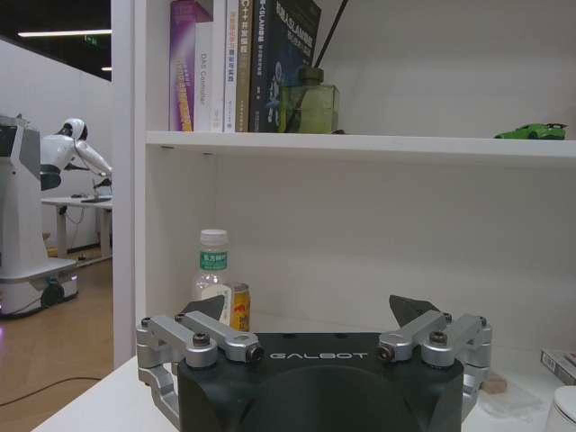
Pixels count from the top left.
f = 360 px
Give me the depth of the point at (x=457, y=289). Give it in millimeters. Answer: 656 millimeters
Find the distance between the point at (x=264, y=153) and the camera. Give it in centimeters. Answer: 59.0 centimeters
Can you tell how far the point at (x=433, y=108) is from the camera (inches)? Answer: 24.9 inches
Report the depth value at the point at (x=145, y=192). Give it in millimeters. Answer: 517 millimeters
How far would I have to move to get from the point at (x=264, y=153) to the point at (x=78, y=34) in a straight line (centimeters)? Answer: 659.7 centimeters
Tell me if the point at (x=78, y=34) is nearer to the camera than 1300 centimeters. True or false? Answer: True
